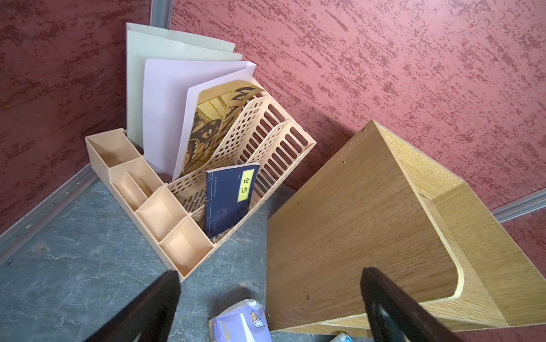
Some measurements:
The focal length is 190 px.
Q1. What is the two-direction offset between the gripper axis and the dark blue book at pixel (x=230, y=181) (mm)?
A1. left 93, then down 133

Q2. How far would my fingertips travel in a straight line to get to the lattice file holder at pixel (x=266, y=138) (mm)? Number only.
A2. 351

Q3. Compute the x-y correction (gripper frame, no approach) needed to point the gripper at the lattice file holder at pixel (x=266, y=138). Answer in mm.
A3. left 10, then down 47

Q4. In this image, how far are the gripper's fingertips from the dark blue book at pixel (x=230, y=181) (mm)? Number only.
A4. 358

